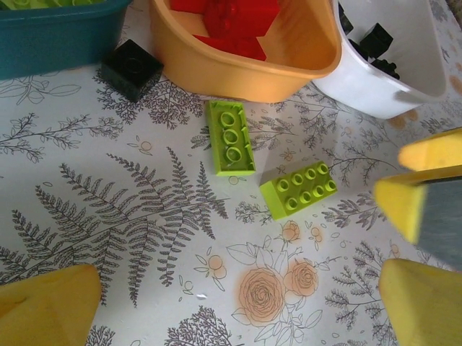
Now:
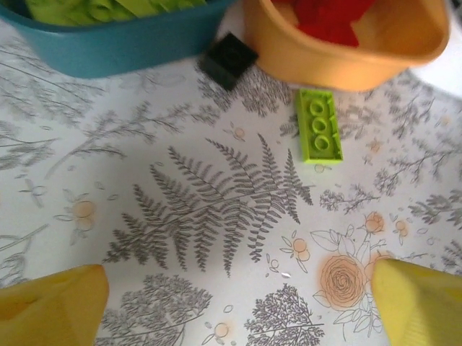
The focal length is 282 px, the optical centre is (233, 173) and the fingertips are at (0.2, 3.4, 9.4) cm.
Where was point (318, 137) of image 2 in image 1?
[230, 148]
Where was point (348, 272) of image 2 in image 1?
[267, 284]
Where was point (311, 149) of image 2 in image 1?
[223, 161]
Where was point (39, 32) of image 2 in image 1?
out of view
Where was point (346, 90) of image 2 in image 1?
[258, 102]
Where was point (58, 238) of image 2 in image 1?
out of view
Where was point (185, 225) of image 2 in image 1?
[81, 253]
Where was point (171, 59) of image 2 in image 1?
[64, 66]
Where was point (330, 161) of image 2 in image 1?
[244, 172]
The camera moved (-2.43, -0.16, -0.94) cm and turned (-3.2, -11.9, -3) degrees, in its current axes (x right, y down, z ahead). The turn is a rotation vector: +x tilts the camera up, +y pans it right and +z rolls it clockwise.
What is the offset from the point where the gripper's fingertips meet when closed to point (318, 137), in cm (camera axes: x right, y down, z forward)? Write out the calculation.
In image 1: (230, 148)
Lens distortion: small
With the camera's turn undone = (230, 148) rotated by (3.2, 11.9, 3) degrees = (291, 133)
Disparity in x = 291 − 318 = -27 px
Pixels from centre = 291 − 233 = 58 px
Depth = (focal length × move right − pixels from centre × move ahead) / disparity = (282 × (-2.43) − 58 × (-0.94)) / (-27) = (-685.26 − (-54.52)) / (-27) = -630.74 / (-27) = 23.4 cm
Right of the camera = (x − centre x) × depth / focal length = (318 − 233) × 23.4 / 282 = 7.1 cm
Down from the camera = (y − centre y) × depth / focal length = (137 − 173) × 23.4 / 282 = -3.0 cm
Offset = (right, down, depth) − fingertips = (7.1, -3.0, 23.4) − (0.2, 3.4, 9.4) = (6.9, -6.4, 14.0) cm
Between the fingers? no
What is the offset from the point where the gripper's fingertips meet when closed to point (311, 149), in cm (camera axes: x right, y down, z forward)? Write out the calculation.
In image 1: (223, 161)
Lens distortion: small
With the camera's turn undone = (223, 161) rotated by (3.2, 11.9, 3) degrees = (283, 146)
Disparity in x = 283 − 311 = -28 px
Pixels from centre = 283 − 233 = 50 px
Depth = (focal length × move right − pixels from centre × move ahead) / disparity = (282 × (-2.43) − 50 × (-0.94)) / (-28) = (-685.26 − (-47)) / (-28) = -638.26 / (-28) = 22.8 cm
Right of the camera = (x − centre x) × depth / focal length = (311 − 233) × 22.8 / 282 = 6.3 cm
Down from the camera = (y − centre y) × depth / focal length = (149 − 173) × 22.8 / 282 = -1.9 cm
Offset = (right, down, depth) − fingertips = (6.3, -1.9, 22.8) − (0.2, 3.4, 9.4) = (6.1, -5.3, 13.4) cm
Between the fingers? no
